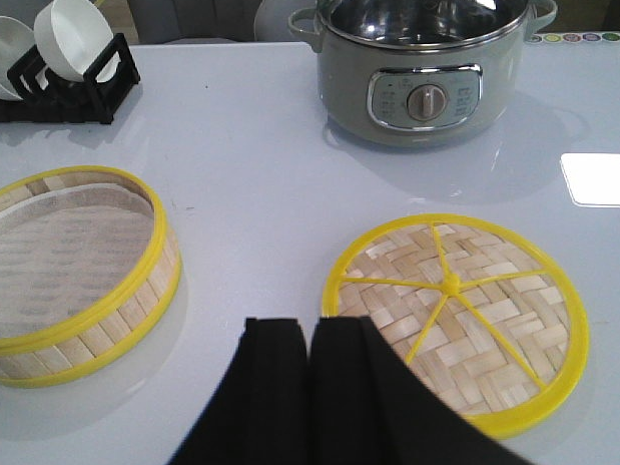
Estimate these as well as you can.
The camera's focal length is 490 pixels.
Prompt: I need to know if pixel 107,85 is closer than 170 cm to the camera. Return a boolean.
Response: True

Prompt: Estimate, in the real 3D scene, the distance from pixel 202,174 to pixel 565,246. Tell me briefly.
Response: About 40.2 cm apart.

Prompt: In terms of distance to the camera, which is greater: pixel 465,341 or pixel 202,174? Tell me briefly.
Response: Farther: pixel 202,174

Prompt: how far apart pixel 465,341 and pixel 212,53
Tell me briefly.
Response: It's about 62.0 cm.

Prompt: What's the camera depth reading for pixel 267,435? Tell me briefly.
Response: I'd estimate 8.0 cm.

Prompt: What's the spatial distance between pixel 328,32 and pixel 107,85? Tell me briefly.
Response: Just about 33.9 cm.

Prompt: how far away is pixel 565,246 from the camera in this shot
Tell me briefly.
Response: It's roughly 48.6 cm from the lens.

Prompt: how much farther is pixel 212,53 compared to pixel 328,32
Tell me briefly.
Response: Just about 26.3 cm.

